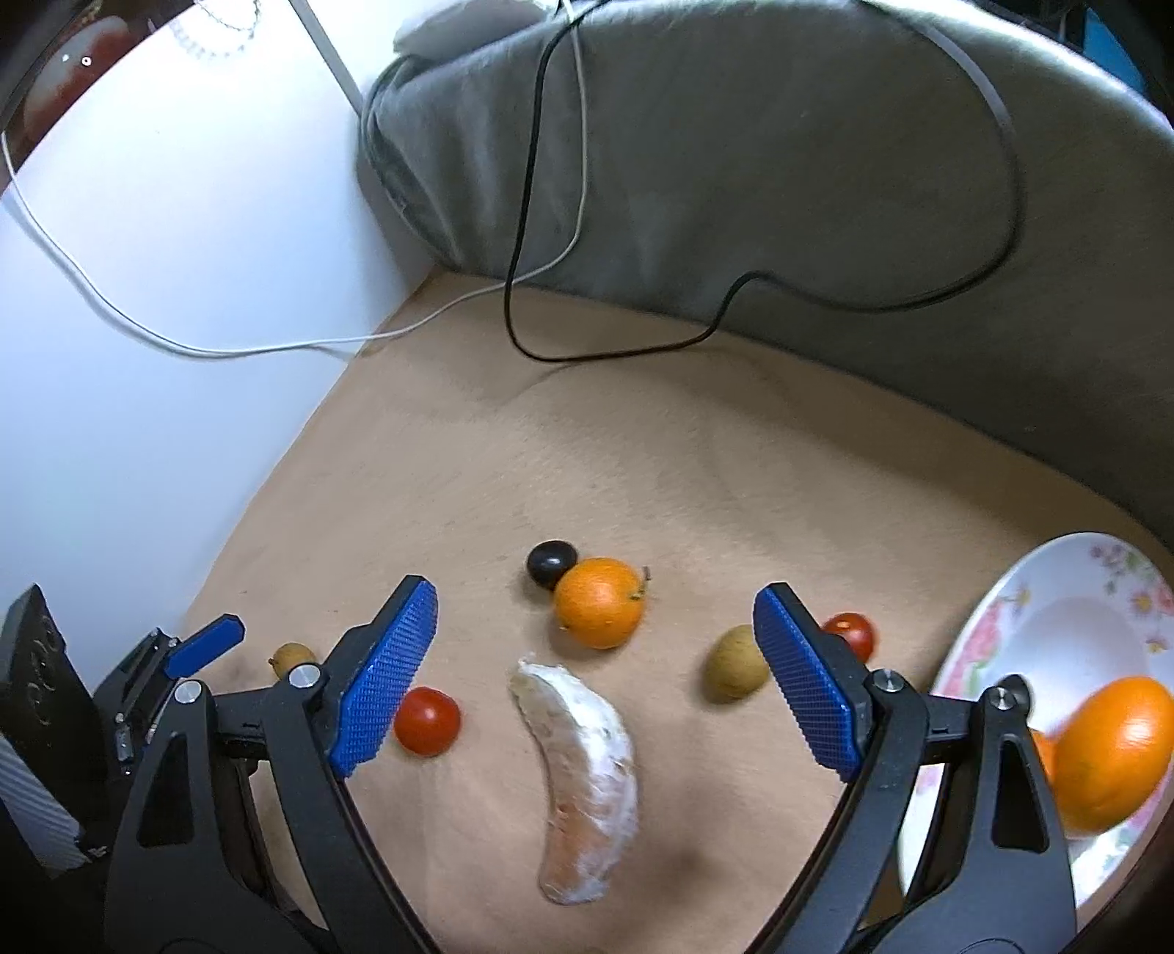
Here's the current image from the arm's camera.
the orange located at column 601, row 591 how wide
I need it in millimeters. Tell me briefly.
Maybe 34 millimeters.
Next: the orange located at column 601, row 591 or the dark fruit located at column 552, row 558, which is closer to the camera? Tell me briefly.
Going with the orange.
